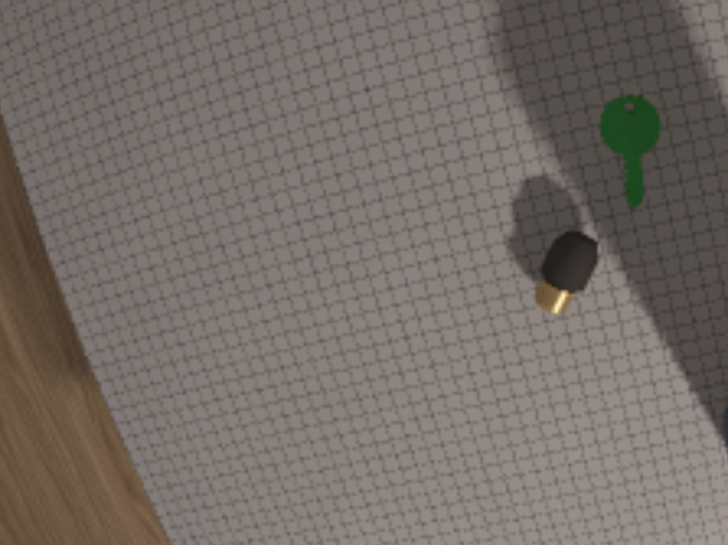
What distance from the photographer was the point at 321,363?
0.43 m

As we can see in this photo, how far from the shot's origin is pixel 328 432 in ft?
1.46

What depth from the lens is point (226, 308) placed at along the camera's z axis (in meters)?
0.44

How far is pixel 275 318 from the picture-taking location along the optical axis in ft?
1.42

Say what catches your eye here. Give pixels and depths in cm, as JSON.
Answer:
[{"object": "plug", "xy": [566, 272], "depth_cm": 37.3}, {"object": "key", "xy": [631, 138], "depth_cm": 36.8}]
